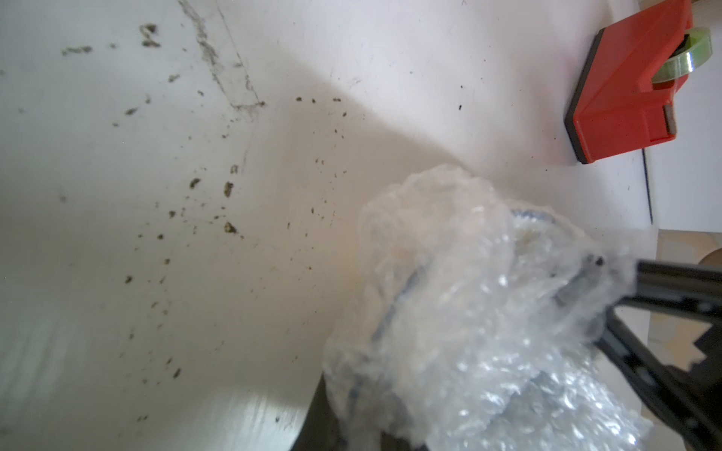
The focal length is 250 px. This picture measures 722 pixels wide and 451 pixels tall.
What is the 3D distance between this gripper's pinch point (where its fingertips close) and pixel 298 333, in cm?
2.9

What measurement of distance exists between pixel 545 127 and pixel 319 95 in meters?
0.221

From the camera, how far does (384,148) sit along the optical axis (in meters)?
0.126

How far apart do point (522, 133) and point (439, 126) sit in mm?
103

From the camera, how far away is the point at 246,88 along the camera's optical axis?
94 mm

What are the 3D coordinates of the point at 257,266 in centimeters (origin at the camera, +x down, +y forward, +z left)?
(1.5, 9.7, 3.9)

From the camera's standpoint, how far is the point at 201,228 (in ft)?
0.286

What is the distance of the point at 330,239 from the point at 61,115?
0.088m

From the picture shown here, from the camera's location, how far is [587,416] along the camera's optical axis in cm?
10.3

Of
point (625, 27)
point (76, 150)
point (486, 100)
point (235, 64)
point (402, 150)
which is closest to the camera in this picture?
point (76, 150)

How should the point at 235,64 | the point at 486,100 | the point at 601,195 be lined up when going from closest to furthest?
the point at 235,64 < the point at 486,100 < the point at 601,195

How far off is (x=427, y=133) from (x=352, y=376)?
11.9cm

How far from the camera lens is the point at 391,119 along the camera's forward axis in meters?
0.128

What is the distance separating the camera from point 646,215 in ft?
1.474

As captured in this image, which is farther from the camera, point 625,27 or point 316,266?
point 625,27

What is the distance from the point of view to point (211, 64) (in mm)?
88

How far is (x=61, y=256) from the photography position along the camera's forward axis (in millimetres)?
70

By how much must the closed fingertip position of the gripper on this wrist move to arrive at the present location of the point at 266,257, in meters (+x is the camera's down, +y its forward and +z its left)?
(-0.038, 0.003, 0.036)

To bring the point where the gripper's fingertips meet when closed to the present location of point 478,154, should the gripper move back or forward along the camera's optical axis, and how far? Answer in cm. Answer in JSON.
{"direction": "forward", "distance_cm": 7.2}

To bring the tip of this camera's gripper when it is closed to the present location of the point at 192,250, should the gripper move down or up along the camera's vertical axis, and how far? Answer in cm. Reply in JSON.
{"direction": "up", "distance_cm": 4.2}

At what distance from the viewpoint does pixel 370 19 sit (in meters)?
0.120

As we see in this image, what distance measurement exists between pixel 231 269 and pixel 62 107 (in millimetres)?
62

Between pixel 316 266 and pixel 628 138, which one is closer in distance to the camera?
pixel 316 266

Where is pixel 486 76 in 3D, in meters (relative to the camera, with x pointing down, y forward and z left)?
(-0.094, 0.171, -0.086)

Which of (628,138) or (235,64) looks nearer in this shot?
(235,64)

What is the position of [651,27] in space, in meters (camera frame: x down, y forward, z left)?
(-0.176, 0.241, -0.280)

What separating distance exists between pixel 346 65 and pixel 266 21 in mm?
35
